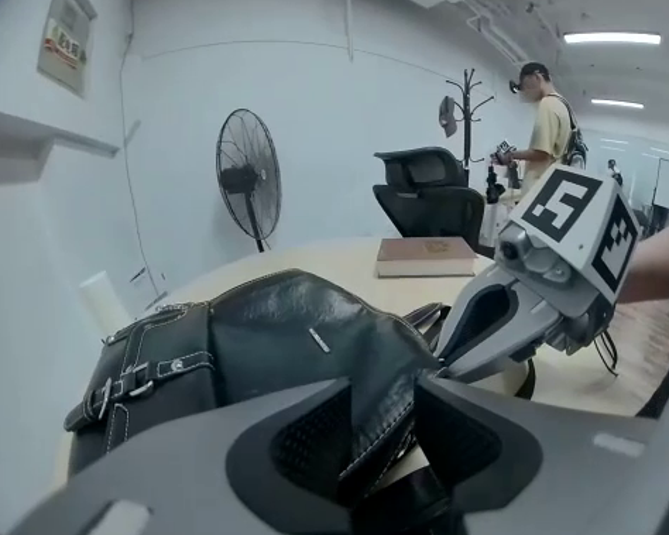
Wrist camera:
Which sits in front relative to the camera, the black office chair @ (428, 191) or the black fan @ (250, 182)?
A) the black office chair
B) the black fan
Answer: A
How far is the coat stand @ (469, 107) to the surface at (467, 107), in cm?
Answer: 1.4 centimeters
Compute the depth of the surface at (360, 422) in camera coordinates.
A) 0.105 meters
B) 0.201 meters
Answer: A
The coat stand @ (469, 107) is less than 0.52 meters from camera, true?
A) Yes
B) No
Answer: B
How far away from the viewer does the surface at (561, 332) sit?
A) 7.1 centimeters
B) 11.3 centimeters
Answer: B
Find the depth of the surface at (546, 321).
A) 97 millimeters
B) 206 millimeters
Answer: A
